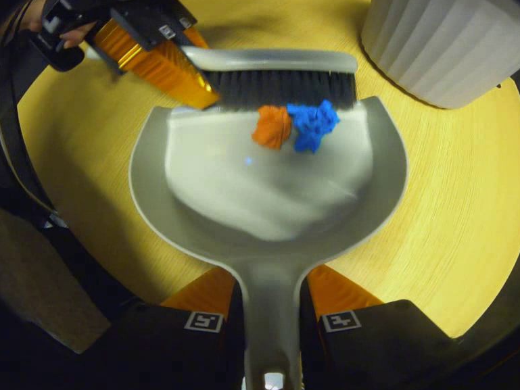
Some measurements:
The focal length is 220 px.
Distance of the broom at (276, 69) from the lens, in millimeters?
~167 millimeters
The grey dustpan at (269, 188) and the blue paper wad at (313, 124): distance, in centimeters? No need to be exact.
~7 centimeters
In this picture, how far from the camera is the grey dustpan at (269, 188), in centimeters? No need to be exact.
~18 centimeters
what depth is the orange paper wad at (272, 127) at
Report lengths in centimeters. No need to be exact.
~18 centimeters
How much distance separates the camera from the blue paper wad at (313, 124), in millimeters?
~180 millimeters
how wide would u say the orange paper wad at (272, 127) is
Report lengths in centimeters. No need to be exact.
~3 centimeters
